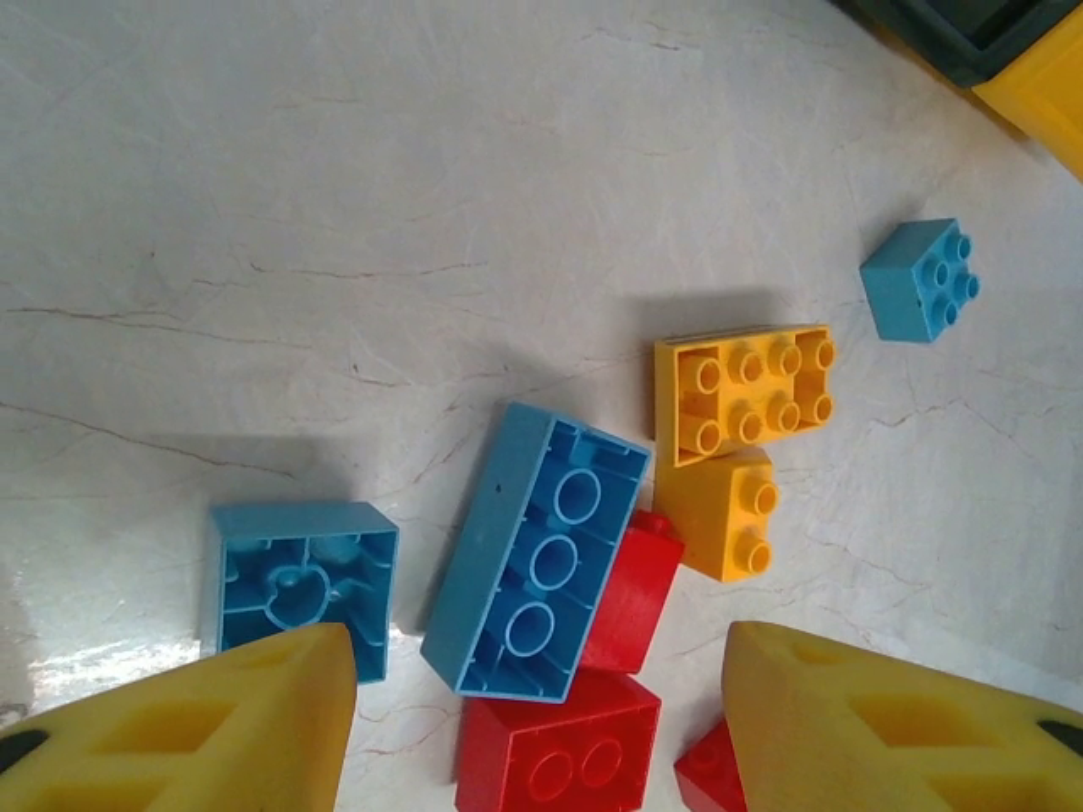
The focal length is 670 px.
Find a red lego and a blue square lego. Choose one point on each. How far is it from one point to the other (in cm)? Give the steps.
Red lego: pixel (532, 757), depth ~ 15.7 cm
Blue square lego: pixel (302, 562), depth ~ 12.5 cm
Gap across the image ~ 6.9 cm
Depth gap = 15.7 - 12.5 = 3.2 cm
Total distance = sqrt(gap across the image**2 + depth gap**2) = sqrt(6.9**2 + 3.2**2) = 7.6 cm
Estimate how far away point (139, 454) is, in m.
0.123
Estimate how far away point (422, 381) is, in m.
0.151
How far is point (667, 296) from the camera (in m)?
0.187
